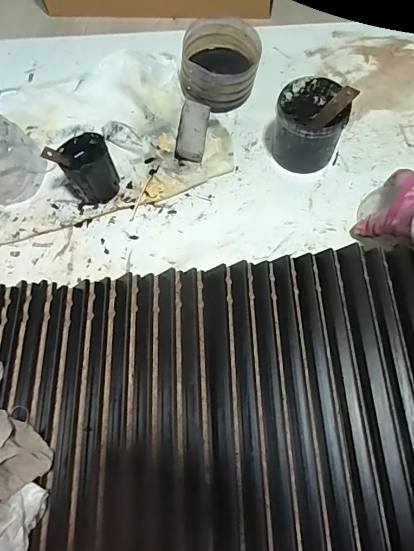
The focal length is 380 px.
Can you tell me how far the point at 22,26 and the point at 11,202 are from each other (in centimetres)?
35.5

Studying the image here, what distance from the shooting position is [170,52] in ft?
1.88

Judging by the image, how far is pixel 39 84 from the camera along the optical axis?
566mm

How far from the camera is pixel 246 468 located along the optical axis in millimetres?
315

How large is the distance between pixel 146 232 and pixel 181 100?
0.18 meters

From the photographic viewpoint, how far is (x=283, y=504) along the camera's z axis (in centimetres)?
30.3

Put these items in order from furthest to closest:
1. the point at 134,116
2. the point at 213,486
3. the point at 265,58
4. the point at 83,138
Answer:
the point at 265,58
the point at 134,116
the point at 83,138
the point at 213,486

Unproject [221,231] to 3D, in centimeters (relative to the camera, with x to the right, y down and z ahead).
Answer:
(1.8, -5.2, 45.3)

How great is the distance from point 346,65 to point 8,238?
52.1 centimetres

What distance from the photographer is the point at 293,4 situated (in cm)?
59.7

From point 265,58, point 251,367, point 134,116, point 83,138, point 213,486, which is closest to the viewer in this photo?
point 213,486

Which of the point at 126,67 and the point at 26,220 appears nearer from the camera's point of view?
the point at 26,220

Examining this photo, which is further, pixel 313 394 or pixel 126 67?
pixel 126 67

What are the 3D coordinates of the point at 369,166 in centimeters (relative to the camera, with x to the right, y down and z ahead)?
(20.6, -13.8, 48.4)

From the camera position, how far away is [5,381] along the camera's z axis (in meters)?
0.35

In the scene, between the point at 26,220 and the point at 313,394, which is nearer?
the point at 313,394

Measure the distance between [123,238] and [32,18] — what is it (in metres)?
0.45

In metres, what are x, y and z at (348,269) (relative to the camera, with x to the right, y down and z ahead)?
(0.142, -0.006, 0.384)

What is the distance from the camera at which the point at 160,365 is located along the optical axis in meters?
0.35

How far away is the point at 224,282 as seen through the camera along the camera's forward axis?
0.38 m

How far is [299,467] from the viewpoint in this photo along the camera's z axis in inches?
12.32

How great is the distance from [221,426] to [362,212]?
29.5 cm

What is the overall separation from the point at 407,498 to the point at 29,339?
356 millimetres
